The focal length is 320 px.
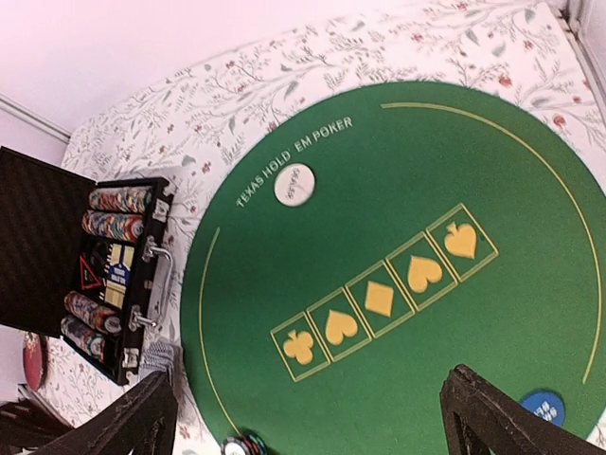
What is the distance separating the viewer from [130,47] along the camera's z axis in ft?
1.564

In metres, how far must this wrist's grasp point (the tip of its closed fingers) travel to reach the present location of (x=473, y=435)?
0.055

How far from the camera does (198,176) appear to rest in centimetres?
42.8

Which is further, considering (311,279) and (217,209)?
(217,209)

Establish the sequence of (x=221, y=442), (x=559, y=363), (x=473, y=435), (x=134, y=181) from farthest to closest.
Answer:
(x=134, y=181)
(x=221, y=442)
(x=559, y=363)
(x=473, y=435)

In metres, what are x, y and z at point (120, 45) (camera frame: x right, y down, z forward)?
(-0.342, -0.334, 0.470)

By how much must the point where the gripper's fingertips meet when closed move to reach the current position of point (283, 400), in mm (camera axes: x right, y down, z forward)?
(-22, 121, 194)

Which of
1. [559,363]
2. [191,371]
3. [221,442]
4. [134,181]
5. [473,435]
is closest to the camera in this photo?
[473,435]

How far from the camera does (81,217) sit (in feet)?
1.605

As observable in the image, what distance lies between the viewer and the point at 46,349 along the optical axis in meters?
0.520

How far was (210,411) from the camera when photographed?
0.317m

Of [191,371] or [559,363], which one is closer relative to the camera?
[559,363]

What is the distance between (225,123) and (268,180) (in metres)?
0.134

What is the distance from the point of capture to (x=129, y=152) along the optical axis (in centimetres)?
53.9

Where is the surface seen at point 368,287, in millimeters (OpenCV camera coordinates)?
(59, 57, 287)

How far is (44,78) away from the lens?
1.725ft

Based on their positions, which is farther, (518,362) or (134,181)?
(134,181)

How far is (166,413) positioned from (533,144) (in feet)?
1.130

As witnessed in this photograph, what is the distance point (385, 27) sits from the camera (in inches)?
14.53

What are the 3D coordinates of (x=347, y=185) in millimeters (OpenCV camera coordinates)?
(44, -41, 325)

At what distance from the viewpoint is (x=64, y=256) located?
46.5 centimetres

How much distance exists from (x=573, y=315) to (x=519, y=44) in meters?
0.304

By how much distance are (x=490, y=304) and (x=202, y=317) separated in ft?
1.000

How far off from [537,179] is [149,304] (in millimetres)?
484

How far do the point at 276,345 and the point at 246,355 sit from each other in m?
0.039

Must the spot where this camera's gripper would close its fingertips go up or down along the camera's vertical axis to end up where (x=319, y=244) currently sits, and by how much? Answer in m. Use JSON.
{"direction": "up", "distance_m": 0.034}

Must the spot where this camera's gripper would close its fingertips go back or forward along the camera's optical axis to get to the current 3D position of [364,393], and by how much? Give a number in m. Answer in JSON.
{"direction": "forward", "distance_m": 0.166}
